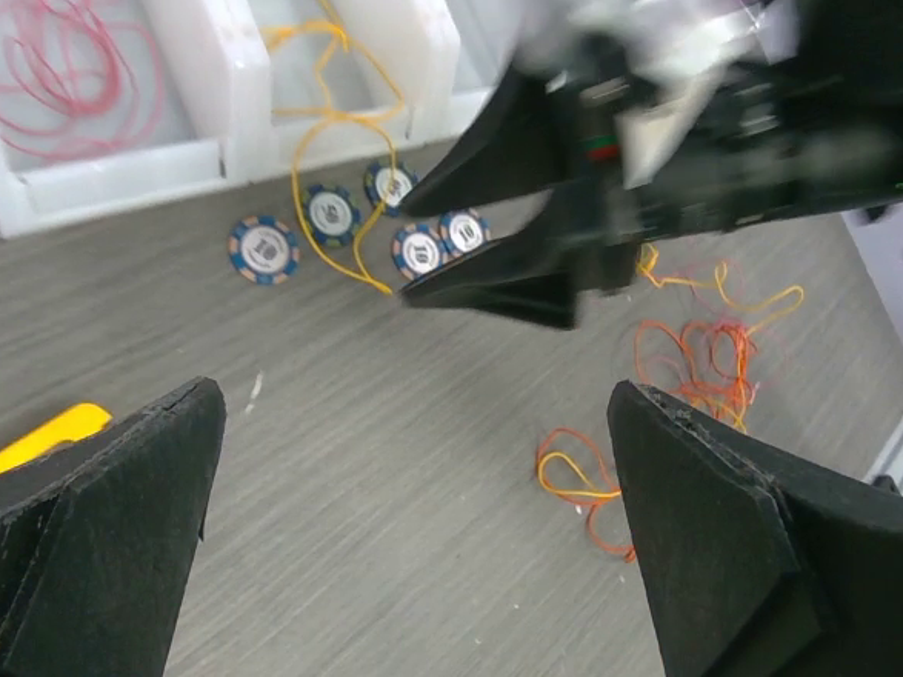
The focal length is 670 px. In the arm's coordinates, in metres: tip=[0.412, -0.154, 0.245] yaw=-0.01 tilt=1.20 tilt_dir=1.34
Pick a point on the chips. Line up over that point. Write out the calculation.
Chips: at (265, 246)
Spot straight below the gripper: (202, 448)
Gap right in the image: about 0.023 m
Gap up in the image: about 0.115 m
Image right, in the arm's axes = (cos(yaw), sin(yaw)) = (cos(-0.01), sin(-0.01)) = (1.000, -0.010)
Image up, in the arm's axes = (-sin(yaw), cos(yaw)) = (0.010, 1.000)
Move = gap right * image right + gap up * image up = 0.023 * (1.000, -0.010) + 0.115 * (0.010, 1.000) = (0.024, 0.115) m
Target = tip + move = (0.412, -0.154) + (0.024, 0.115) = (0.436, -0.039) m
Distance to move = sqrt(0.024^2 + 0.115^2) = 0.117 m
Lined up before moving (within 0.02 m)? 0.117 >= 0.02, so no
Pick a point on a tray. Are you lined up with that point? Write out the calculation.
Tray: at (117, 183)
Spot straight below the gripper: (202, 448)
Gap right in the image: about -0.059 m
Gap up in the image: about 0.117 m
Image right, in the arm's axes = (cos(yaw), sin(yaw)) = (cos(-0.01), sin(-0.01)) = (1.000, -0.010)
Image up, in the arm's axes = (-sin(yaw), cos(yaw)) = (0.010, 1.000)
Move = gap right * image right + gap up * image up = -0.059 * (1.000, -0.010) + 0.117 * (0.010, 1.000) = (-0.058, 0.118) m
Target = tip + move = (0.412, -0.154) + (-0.058, 0.118) = (0.354, -0.036) m
Distance to move = sqrt((-0.058)^2 + 0.118^2) = 0.131 m
Lined up (within 0.02 m)? 0.131 >= 0.02, so no
